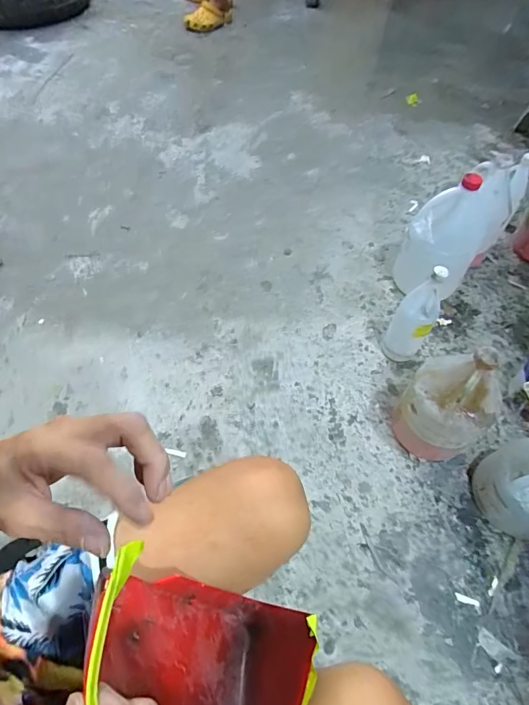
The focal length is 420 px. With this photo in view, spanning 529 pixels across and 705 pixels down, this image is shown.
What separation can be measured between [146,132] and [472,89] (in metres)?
1.338

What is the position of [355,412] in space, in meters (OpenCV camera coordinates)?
(0.201, 0.133, 0.924)

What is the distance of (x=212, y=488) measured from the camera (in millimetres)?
411

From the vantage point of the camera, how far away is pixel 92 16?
1978 mm

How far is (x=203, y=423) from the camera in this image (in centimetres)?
88.9

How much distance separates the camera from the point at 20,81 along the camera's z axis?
1578 millimetres

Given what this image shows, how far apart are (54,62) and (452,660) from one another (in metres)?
2.223

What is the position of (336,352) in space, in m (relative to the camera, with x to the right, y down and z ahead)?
(0.172, -0.001, 1.007)

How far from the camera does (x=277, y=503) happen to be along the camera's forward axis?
15.50 inches

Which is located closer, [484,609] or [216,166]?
[484,609]

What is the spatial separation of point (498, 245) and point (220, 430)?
3.223 feet

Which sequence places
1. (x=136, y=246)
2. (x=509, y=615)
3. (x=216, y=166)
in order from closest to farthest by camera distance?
(x=509, y=615) < (x=136, y=246) < (x=216, y=166)

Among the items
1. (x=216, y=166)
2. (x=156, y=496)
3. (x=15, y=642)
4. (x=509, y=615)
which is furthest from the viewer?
(x=216, y=166)

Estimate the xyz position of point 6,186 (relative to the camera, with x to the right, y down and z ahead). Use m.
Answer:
(-0.794, -0.513, 1.292)

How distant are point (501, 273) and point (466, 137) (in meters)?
0.684

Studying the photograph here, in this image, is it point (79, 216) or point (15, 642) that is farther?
point (79, 216)

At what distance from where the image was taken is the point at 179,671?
332mm

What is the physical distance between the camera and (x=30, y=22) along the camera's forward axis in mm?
1860

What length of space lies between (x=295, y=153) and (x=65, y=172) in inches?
29.82

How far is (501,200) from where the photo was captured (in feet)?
3.304

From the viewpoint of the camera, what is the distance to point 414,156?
1468 millimetres

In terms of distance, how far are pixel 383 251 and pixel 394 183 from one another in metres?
0.339

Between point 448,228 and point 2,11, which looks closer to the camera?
point 448,228
